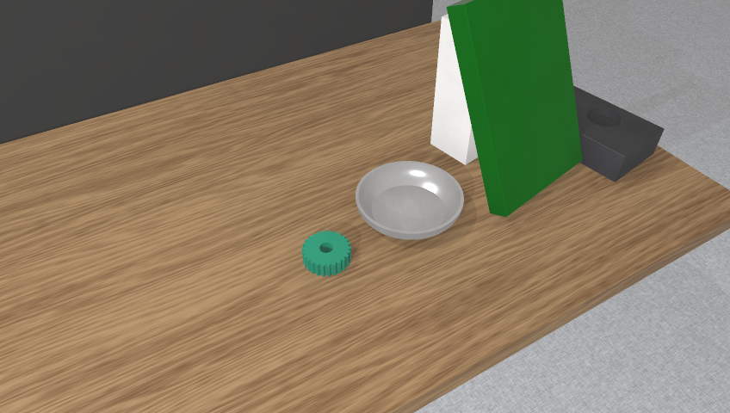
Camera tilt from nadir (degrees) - 47 deg
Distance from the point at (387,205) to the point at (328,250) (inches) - 4.1 inches
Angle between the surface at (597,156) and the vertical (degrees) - 0 deg
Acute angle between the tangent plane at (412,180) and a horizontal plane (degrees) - 40 deg
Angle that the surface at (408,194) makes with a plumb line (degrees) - 90 deg
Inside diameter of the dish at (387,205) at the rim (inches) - 4.8 inches
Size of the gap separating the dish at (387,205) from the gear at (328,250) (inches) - 1.2 inches
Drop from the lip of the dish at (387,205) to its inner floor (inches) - 1.0 inches
